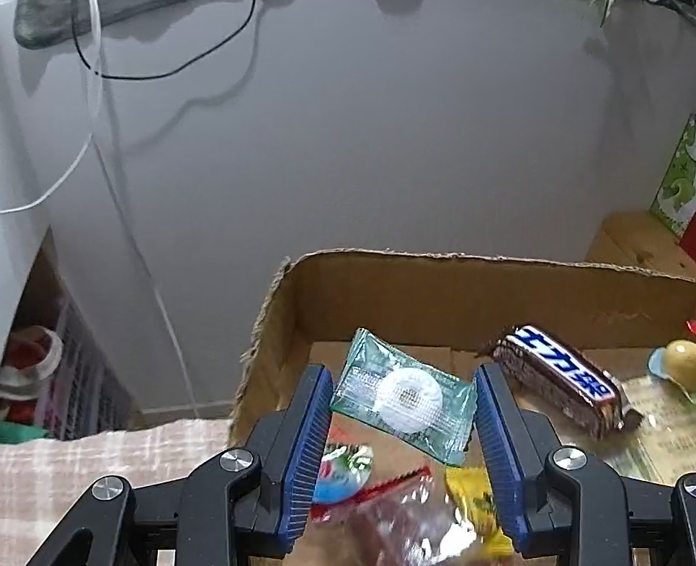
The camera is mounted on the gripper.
Who is nearer to the camera, the point at [306, 419] or the point at [215, 404]?
=> The point at [306, 419]
How much farther than the point at [517, 449] is the point at [39, 298] from the camera? No need to be exact.
=> 49 centimetres
At what distance from the camera does the point at [357, 115] appear? No need to be exact.
=> 54 centimetres
I need to know which of the point at [614, 197] and the point at [403, 468] is farther from the camera.
=> The point at [614, 197]
How far do you reckon the point at [517, 449] is from the point at [614, 197]? No need to be exact.
=> 84 centimetres
